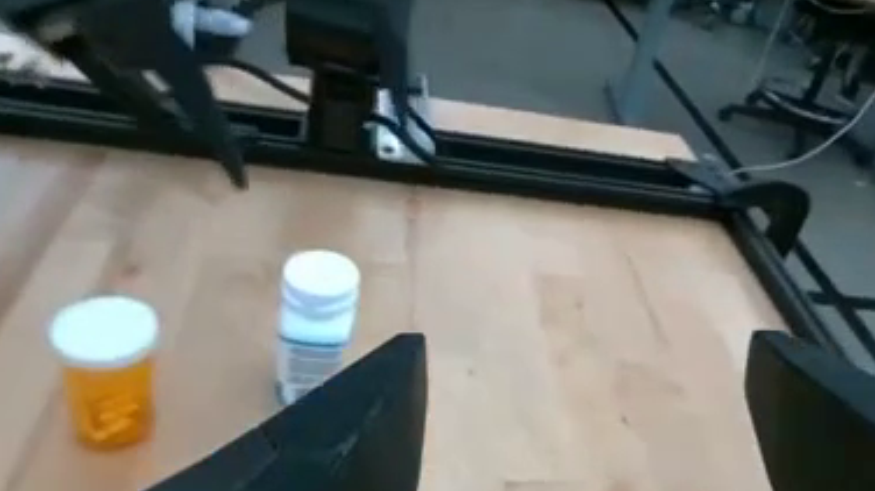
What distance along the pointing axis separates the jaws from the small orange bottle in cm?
around 21.6cm
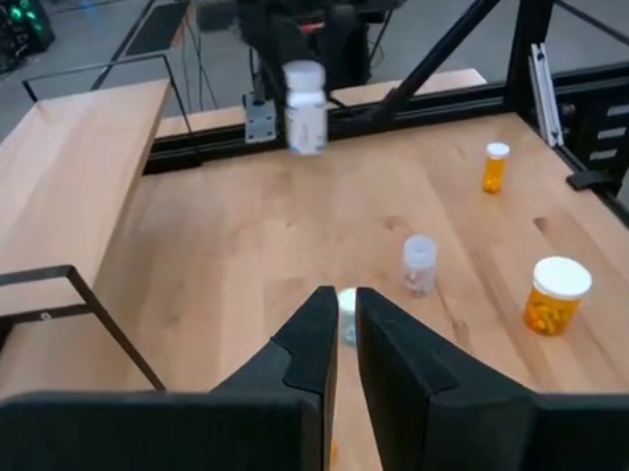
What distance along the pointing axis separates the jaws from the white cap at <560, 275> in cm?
around 23.8cm
